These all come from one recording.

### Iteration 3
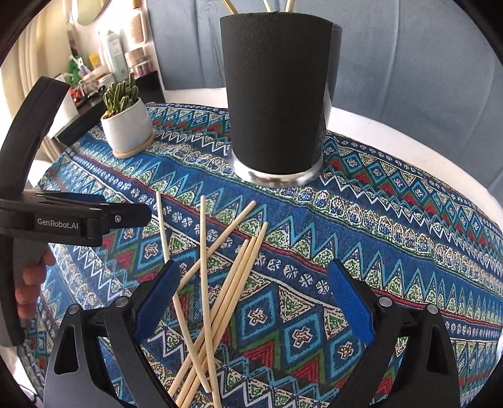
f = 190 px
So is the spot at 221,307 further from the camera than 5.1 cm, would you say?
Yes.

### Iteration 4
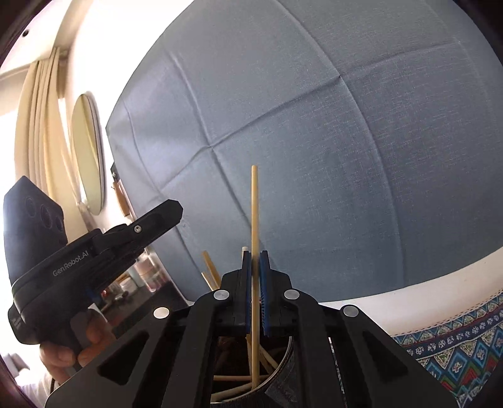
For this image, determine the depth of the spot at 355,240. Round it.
23 cm.
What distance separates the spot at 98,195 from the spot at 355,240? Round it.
86 cm.
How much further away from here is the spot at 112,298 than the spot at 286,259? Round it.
25 cm.

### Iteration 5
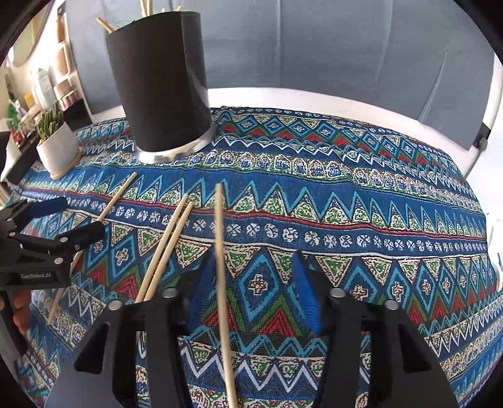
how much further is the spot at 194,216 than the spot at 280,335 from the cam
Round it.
6 cm.
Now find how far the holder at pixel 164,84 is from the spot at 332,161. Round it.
19 cm.
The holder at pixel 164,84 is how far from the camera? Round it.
14 cm.
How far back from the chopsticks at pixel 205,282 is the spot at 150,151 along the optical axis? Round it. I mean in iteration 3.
11 cm.
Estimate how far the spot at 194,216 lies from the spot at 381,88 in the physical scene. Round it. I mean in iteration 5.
42 cm.
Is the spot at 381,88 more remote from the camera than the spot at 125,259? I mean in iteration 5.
Yes.
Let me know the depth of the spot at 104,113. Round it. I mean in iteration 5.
40 cm.
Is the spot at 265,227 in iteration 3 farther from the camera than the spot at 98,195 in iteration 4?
No.
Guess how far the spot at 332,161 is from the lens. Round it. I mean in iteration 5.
19 cm.
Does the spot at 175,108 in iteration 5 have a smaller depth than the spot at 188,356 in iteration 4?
No.
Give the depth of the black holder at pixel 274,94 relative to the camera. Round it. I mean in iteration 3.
13 cm.
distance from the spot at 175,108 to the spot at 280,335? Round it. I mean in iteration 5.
21 cm.
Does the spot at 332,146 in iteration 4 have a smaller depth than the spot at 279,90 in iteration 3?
No.
